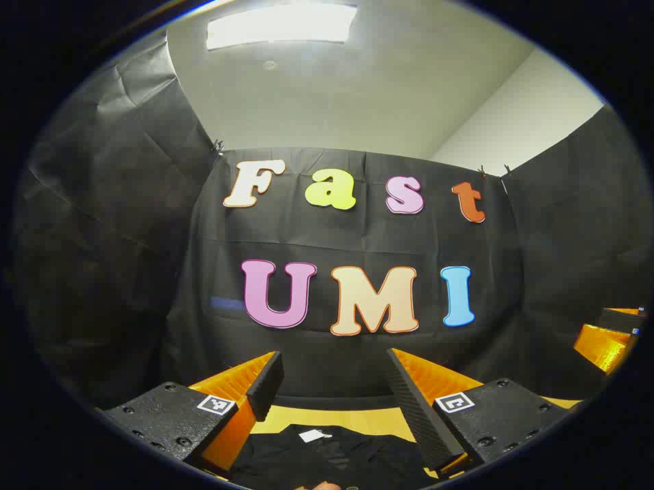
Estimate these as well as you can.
Can you tell how far pixel (406,176) is from the camera? Report lengths in meters. 0.946 m.
Is pixel (310,197) nearer the camera than pixel (308,142) is? Yes.
Between pixel (306,334) and pixel (351,208), which is nearer the lens? Pixel (306,334).
In three-dimensional space, how far apart are pixel (406,176) and pixel (351,208)? Report lengths in meters. 0.350 m.
Tell me the distance between the camera and pixel (295,271). Report lengths in meters. 0.808 m.
